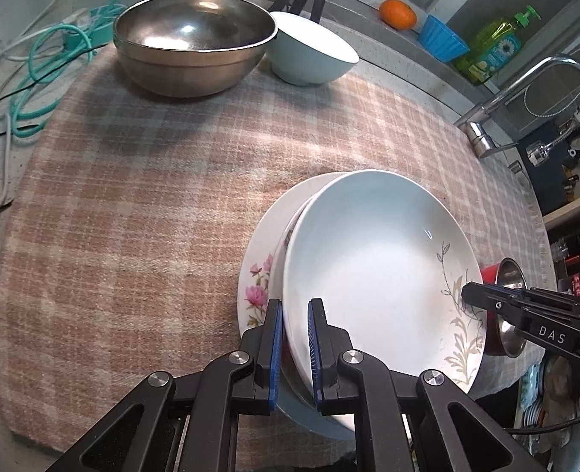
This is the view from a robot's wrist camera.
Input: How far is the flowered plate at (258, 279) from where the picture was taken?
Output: Roughly 14.9 centimeters from the viewpoint.
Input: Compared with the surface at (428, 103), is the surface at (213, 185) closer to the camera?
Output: yes
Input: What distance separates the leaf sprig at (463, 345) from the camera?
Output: I'd say 16.5 centimeters.
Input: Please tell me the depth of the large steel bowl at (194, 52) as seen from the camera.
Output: About 13.4 centimeters.
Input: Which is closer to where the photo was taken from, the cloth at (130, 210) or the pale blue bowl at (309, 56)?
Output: The cloth.
